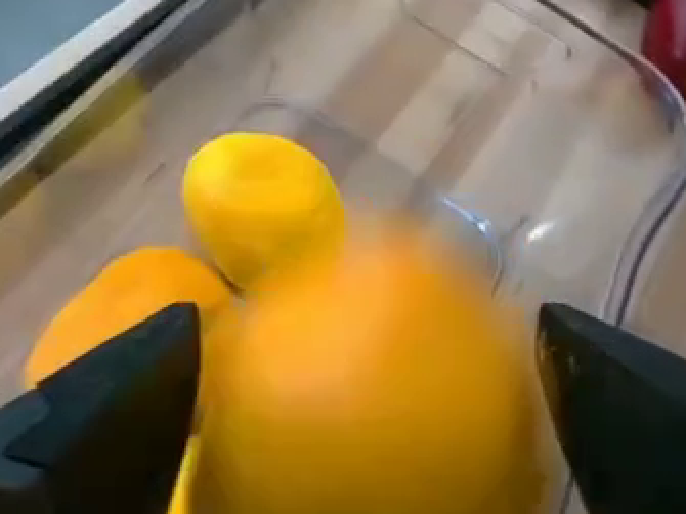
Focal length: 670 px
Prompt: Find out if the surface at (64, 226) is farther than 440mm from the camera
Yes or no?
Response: No

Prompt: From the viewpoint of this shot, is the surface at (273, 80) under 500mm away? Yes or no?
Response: Yes

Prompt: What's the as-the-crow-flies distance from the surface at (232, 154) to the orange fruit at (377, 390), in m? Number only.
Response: 0.159

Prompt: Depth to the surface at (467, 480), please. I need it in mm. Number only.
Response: 94

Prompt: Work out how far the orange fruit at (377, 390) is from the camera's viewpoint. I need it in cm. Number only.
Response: 9.4

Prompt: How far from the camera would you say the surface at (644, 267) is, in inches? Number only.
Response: 13.1

